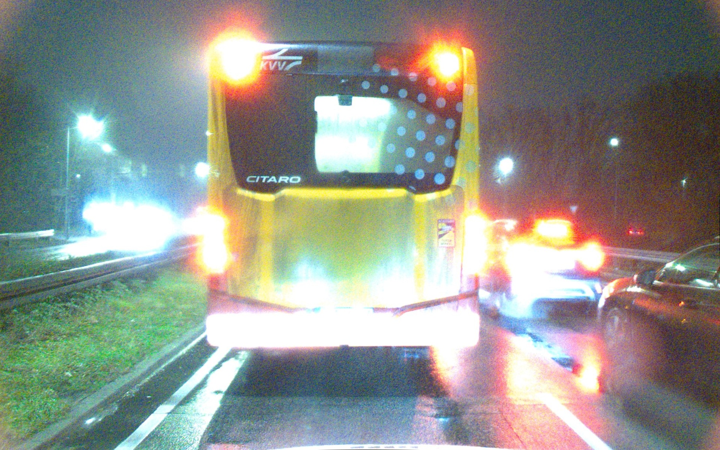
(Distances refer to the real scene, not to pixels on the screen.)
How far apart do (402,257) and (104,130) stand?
6554 cm

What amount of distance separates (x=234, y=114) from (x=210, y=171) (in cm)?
53

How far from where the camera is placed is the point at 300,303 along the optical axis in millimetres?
5335

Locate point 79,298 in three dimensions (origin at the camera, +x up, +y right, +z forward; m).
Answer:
(-1.05, -4.07, 8.62)

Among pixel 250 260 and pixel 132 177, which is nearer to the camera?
pixel 250 260

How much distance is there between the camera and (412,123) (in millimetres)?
5369

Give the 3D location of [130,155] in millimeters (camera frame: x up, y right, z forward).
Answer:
(6934, -25833, 66463)

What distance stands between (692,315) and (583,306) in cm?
574

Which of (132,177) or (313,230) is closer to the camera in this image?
(313,230)

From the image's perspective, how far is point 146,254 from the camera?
37.7 ft

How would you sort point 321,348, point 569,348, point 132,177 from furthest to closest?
point 132,177 → point 569,348 → point 321,348

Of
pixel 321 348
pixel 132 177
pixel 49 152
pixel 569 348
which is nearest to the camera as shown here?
pixel 321 348

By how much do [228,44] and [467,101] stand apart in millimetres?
2184

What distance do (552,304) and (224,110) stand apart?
22.3ft

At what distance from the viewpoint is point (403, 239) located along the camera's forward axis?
540 cm

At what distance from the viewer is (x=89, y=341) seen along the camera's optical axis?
6.49 metres

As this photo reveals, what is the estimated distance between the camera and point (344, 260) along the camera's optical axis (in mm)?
5325

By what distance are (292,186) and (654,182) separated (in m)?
36.5

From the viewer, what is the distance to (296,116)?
533 cm

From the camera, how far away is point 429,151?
538 cm

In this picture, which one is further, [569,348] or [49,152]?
[49,152]

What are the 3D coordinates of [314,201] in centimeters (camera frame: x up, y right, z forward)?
(16, -46, 534)

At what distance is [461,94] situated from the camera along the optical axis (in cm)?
542
